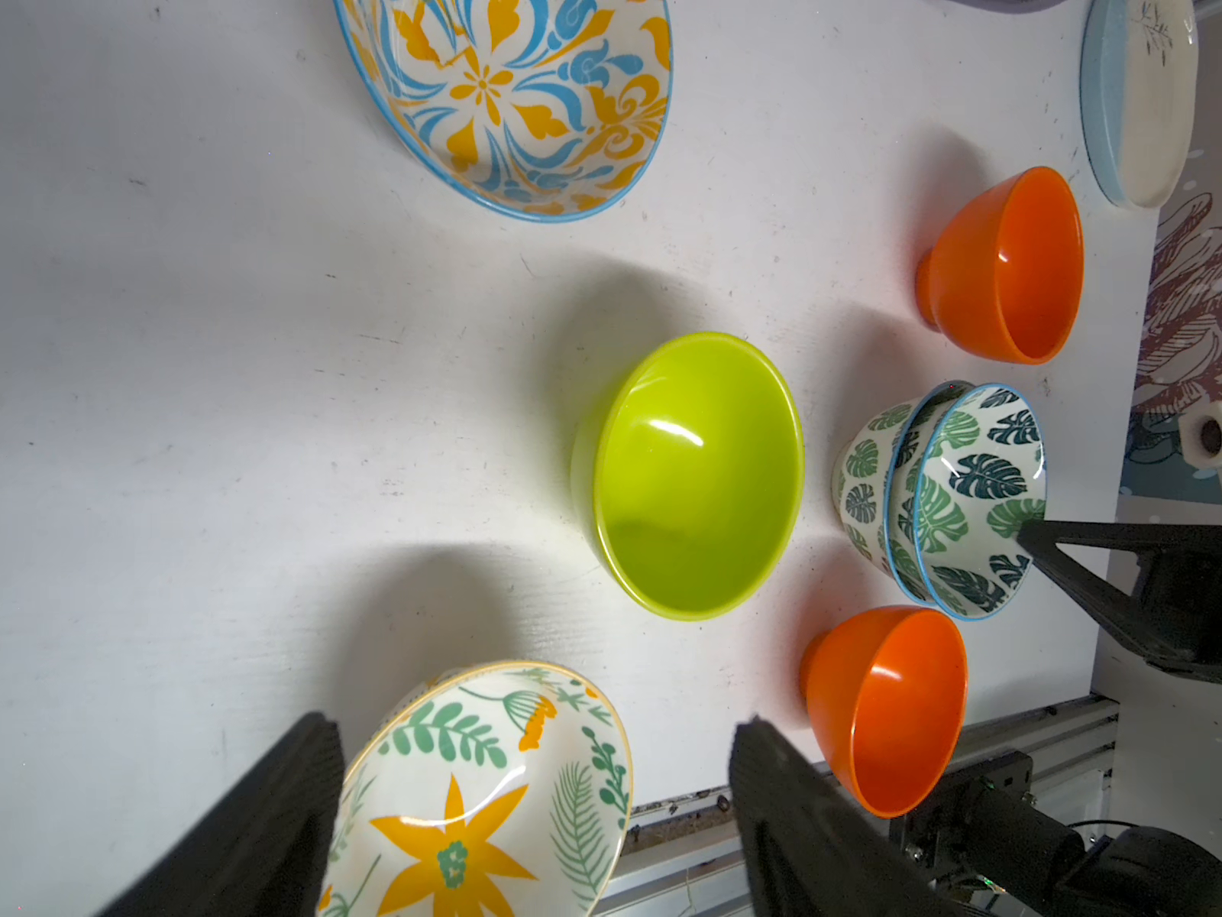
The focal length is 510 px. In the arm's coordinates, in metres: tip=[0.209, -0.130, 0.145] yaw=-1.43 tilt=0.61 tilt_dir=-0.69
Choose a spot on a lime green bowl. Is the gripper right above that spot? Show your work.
Lime green bowl: at (699, 450)
Going straight down, the gripper lands at: (394, 555)
Offset right in the picture ≈ 0.144 m
Offset up in the picture ≈ 0.037 m
Picture right, in the arm's axes = (cos(yaw), sin(yaw)) = (cos(-1.43), sin(-1.43)) = (0.140, -0.990)
Picture up, in the arm's axes = (-sin(yaw), cos(yaw)) = (0.990, 0.140)
Move = offset right · picture right + offset up · picture up = 0.144 · (0.140, -0.990) + 0.037 · (0.990, 0.140) = (0.057, -0.137) m
Target = tip + move = (0.209, -0.130) + (0.057, -0.137) = (0.266, -0.267) m
Length of the move = √(0.057² + (-0.137)²) = 0.148 m
Lined up (within 0.02 m)? 0.148 ≥ 0.02, so no
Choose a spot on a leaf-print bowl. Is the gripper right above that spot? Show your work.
Leaf-print bowl: at (486, 791)
Going straight down, the gripper lands at: (394, 555)
Offset right in the picture ≈ 0.037 m
Offset up in the picture ≈ -0.107 m
Picture right, in the arm's axes = (cos(yaw), sin(yaw)) = (cos(-1.43), sin(-1.43)) = (0.140, -0.990)
Picture up, in the arm's axes = (-sin(yaw), cos(yaw)) = (0.990, 0.140)
Move = offset right · picture right + offset up · picture up = 0.037 · (0.140, -0.990) + (-0.107) · (0.990, 0.140) = (-0.101, -0.052) m
Target = tip + move = (0.209, -0.130) + (-0.101, -0.052) = (0.108, -0.182) m
Length of the move = √((-0.101)² + (-0.052)²) = 0.114 m
Lined up (within 0.02 m)? 0.114 ≥ 0.02, so no
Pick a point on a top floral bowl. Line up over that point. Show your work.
Top floral bowl: at (522, 93)
Going straight down, the gripper lands at: (394, 555)
Offset right in the picture ≈ 0.057 m
Offset up in the picture ≈ 0.183 m
Picture right, in the arm's axes = (cos(yaw), sin(yaw)) = (cos(-1.43), sin(-1.43)) = (0.140, -0.990)
Picture up, in the arm's axes = (-sin(yaw), cos(yaw)) = (0.990, 0.140)
Move = offset right · picture right + offset up · picture up = 0.057 · (0.140, -0.990) + 0.183 · (0.990, 0.140) = (0.189, -0.031) m
Target = tip + move = (0.209, -0.130) + (0.189, -0.031) = (0.398, -0.161) m
Length of the move = √(0.189² + (-0.031)²) = 0.192 m
Already lined up (within 0.02 m)? 0.192 ≥ 0.02, so no
